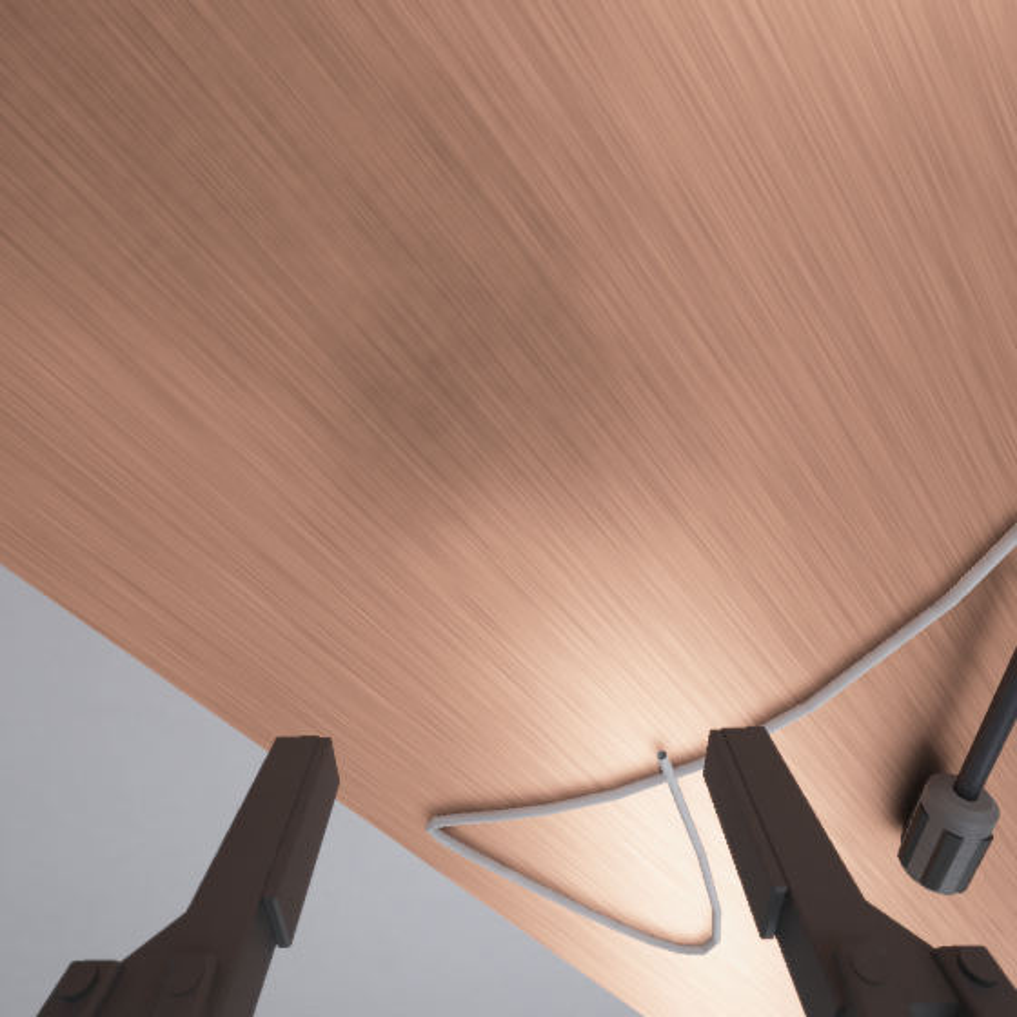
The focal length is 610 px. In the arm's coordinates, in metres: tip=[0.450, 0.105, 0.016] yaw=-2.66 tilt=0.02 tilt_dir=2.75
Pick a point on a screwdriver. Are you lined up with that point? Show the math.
Screwdriver: pixel (959, 805)
Spot straight below the gripper: (513, 593)
Offset right in the image ~ 0.149 m
Offset up in the image ~ -0.081 m
Image right, in the arm's axes = (cos(yaw), sin(yaw)) = (cos(-2.66), sin(-2.66)) = (-0.886, -0.463)
Image up, in the arm's axes = (-sin(yaw), cos(yaw)) = (0.463, -0.886)
Move = offset right * image right + offset up * image up = 0.149 * (-0.886, -0.463) + (-0.081) * (0.463, -0.886) = (-0.170, 0.003) m
Goal = tip + move = (0.450, 0.105) + (-0.170, 0.003) = (0.280, 0.108) m
Distance to move = sqrt((-0.170)**2 + 0.003**2) = 0.170 m
Lined up (within 0.02 m)? 0.170 >= 0.02, so no
